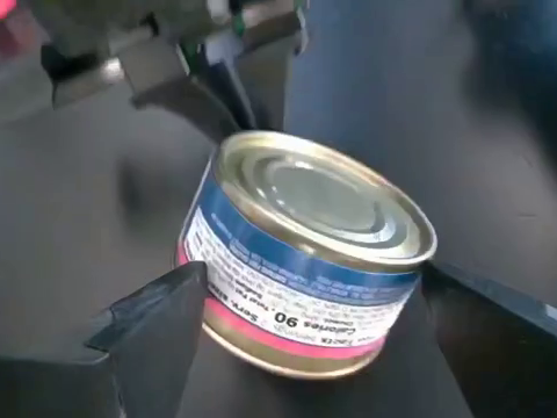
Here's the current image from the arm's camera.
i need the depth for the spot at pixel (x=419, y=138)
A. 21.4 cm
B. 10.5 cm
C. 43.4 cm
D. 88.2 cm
A
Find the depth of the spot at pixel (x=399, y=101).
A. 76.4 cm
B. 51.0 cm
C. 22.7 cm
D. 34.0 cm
C
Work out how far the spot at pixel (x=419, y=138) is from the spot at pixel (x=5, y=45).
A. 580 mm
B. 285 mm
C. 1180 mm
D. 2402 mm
B
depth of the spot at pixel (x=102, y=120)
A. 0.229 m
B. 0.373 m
A
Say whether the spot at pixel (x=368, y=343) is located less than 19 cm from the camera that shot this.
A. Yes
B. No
A
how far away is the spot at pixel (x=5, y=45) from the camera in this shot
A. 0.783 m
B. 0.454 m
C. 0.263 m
C
